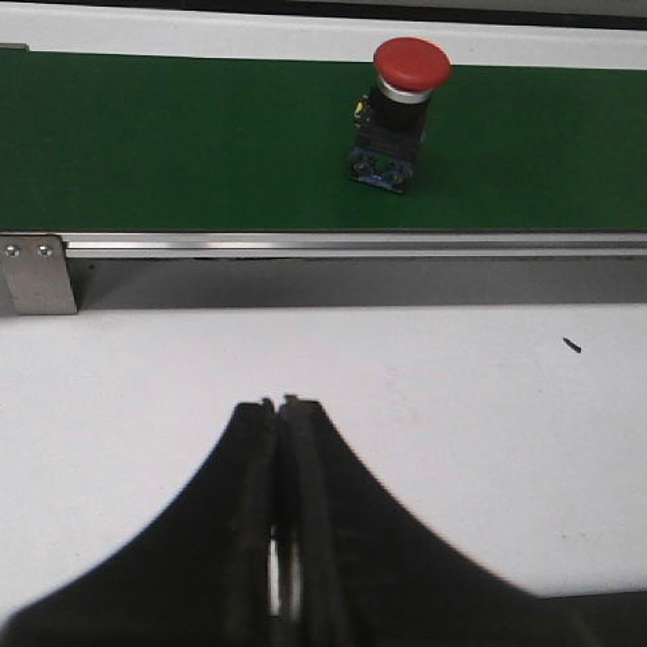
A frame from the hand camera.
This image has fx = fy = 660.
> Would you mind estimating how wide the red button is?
Width-wise, the red button comes in at 3.8 cm.
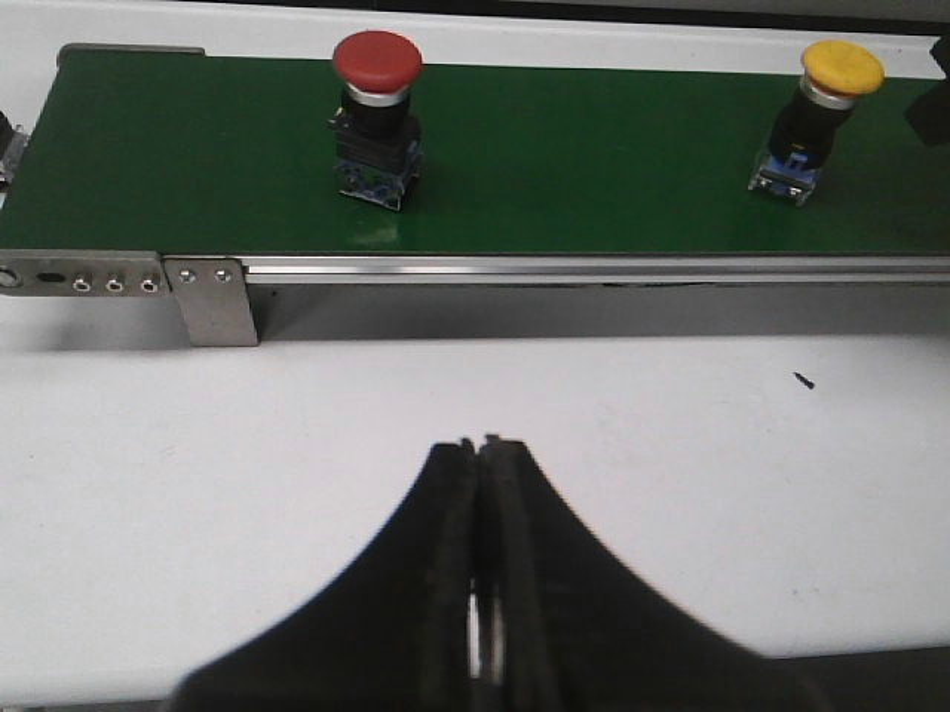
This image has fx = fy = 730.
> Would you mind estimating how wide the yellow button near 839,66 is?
Width-wise, the yellow button near 839,66 comes in at 3.5 cm.
